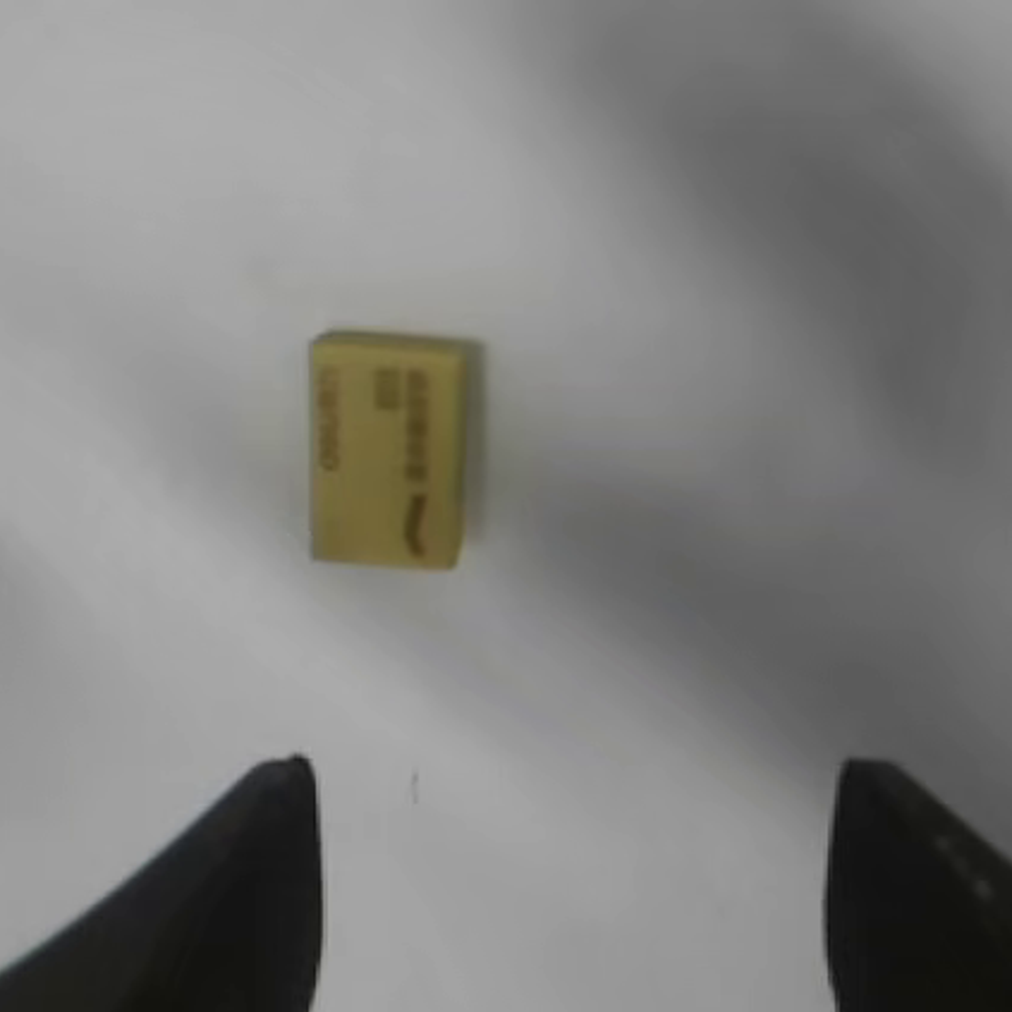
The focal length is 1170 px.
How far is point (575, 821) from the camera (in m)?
0.198
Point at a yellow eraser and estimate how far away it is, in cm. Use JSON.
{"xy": [391, 393], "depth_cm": 16.5}
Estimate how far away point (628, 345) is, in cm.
17.2
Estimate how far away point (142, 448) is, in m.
0.181
